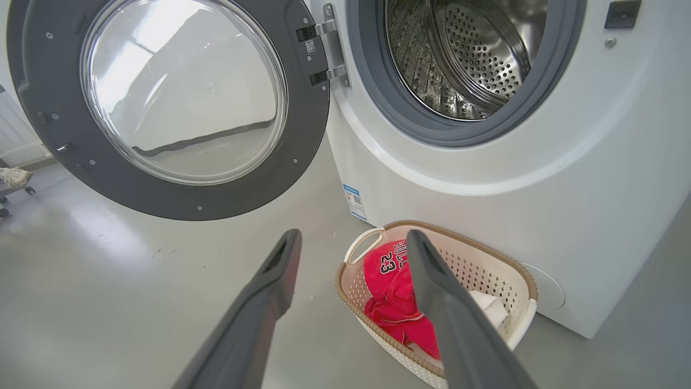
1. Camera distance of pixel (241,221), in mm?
989 millimeters
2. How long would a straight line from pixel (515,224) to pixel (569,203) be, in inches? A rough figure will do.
3 inches
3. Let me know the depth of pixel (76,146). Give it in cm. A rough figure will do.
39 centimeters
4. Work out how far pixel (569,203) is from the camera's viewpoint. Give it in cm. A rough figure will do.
33 centimeters
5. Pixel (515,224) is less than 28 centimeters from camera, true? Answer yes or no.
no
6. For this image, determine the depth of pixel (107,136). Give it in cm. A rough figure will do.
40 centimeters
